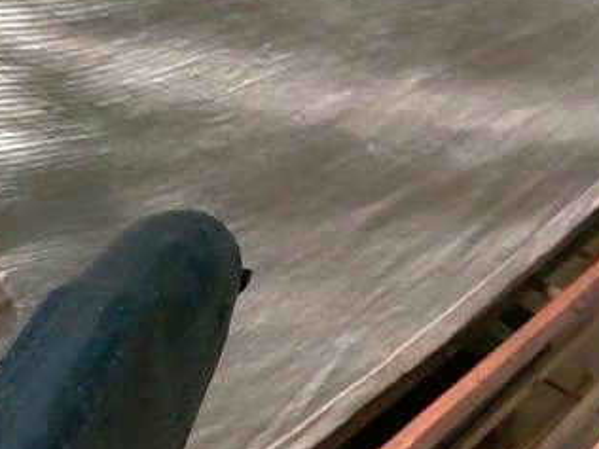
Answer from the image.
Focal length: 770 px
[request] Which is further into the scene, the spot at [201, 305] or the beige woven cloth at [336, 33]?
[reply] The beige woven cloth at [336, 33] is further away.
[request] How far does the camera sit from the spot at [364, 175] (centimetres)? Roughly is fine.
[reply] Roughly 25cm.
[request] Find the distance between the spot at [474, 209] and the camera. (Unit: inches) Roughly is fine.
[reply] Maybe 12in.
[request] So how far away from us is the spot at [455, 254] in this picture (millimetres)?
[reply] About 298mm.
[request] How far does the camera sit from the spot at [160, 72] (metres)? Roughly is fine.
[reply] Its depth is about 0.19m.
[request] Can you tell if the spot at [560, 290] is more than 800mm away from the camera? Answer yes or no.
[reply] no
